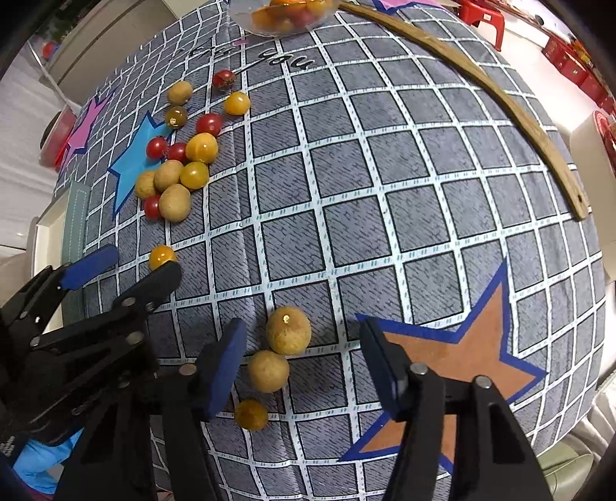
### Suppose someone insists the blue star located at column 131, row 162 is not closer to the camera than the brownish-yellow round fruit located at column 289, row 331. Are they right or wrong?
right

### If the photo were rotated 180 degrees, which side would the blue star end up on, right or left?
right

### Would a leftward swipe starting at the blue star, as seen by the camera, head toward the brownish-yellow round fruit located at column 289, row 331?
no

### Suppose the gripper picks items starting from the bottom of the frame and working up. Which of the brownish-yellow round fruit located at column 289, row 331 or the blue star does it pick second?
the blue star

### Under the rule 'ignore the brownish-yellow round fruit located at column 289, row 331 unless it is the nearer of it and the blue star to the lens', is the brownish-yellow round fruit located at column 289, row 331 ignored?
no

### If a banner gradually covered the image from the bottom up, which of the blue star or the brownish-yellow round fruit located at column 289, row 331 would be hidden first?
the brownish-yellow round fruit

